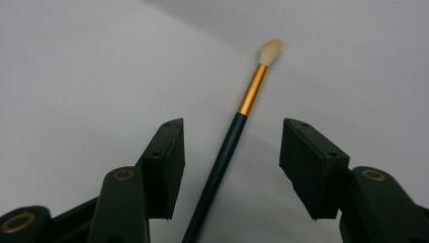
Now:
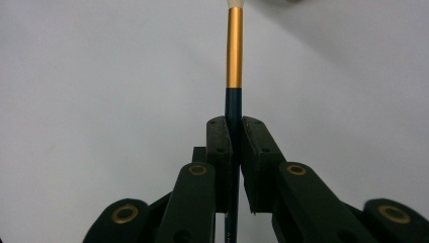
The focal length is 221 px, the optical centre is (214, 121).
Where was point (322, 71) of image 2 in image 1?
[220, 57]
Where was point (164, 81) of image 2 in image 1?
[15, 107]
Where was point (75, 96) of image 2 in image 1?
out of view
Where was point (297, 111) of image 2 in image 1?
[201, 111]
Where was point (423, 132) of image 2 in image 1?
[333, 104]
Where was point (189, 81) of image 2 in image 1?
[54, 100]
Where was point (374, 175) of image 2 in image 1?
hidden
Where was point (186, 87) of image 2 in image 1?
[51, 109]
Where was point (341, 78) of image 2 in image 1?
[242, 61]
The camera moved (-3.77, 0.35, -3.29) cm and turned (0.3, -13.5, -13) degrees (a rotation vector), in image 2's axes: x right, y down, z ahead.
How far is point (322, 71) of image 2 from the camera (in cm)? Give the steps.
Match in image 1: (220, 57)
Lens distortion: small
Without the rotation = (220, 57) rotated by (-0.3, 13.5, 13) degrees = (288, 65)
Parallax in x = 288 - 322 = -34 px
Pixels from centre = 288 - 214 = 74 px
Depth = (focal length * move right - pixels from centre * move ahead) / parallax = (221 * (-3.77) - 74 * (-3.29)) / (-34) = (-833.17 - (-243.46)) / (-34) = -589.71 / (-34) = 17.3 cm
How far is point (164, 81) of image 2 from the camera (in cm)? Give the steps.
Match in image 1: (15, 107)
Lens distortion: small
Without the rotation = (15, 107) rotated by (-0.3, 13.5, 13) degrees = (100, 78)
Parallax in x = 100 - 164 = -64 px
Pixels from centre = 100 - 214 = -114 px
Depth = (focal length * move right - pixels from centre * move ahead) / parallax = (221 * (-3.77) - (-114) * (-3.29)) / (-64) = (-833.17 - 375.06) / (-64) = -1208.23 / (-64) = 18.9 cm
